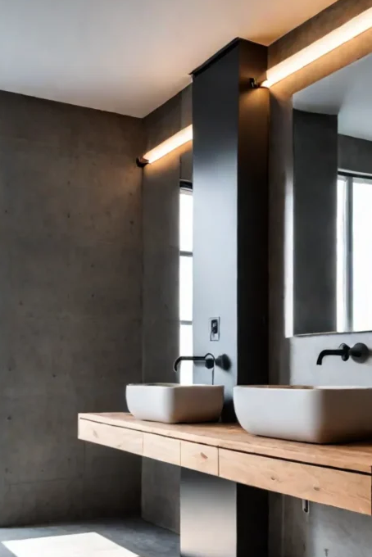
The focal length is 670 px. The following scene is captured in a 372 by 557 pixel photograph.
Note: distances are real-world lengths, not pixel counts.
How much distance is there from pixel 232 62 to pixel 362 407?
2107 millimetres

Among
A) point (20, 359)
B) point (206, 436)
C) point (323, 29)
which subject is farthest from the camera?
point (20, 359)

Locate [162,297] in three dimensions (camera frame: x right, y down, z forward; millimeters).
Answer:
(-160, 134, 4611)

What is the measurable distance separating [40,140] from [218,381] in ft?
7.11

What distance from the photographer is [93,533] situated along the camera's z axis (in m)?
4.15

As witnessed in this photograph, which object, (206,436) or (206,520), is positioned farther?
(206,520)

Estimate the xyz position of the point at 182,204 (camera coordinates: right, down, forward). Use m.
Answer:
(-0.02, -0.48, 4.41)

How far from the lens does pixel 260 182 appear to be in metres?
3.61

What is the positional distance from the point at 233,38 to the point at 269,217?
38.7 inches

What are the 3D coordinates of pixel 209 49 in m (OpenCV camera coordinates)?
(0.13, -1.28, 3.86)

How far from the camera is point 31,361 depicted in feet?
14.7

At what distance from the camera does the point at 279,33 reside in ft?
11.9

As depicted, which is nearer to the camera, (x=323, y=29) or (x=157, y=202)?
(x=323, y=29)

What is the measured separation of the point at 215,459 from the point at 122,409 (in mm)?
2207

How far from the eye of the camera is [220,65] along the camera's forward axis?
3.81m

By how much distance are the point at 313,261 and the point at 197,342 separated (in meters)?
0.88

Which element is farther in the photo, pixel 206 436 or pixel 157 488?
pixel 157 488

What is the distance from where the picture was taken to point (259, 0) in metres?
3.32

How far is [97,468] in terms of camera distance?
15.2ft

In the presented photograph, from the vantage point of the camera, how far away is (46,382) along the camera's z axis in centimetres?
451

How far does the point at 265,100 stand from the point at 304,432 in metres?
1.96

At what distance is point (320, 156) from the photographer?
10.8 ft

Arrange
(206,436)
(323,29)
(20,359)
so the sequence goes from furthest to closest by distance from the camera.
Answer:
(20,359) > (323,29) > (206,436)
